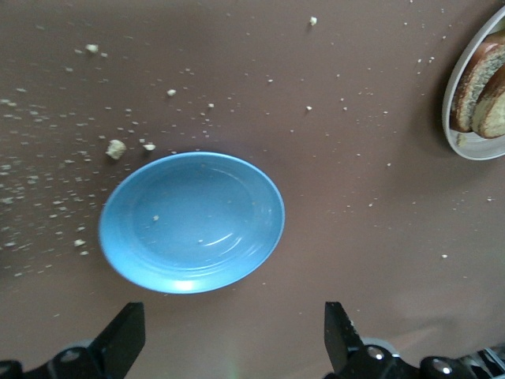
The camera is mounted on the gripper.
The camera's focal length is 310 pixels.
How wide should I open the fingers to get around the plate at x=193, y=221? 7.7 inches
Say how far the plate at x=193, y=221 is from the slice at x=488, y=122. 13.6 inches
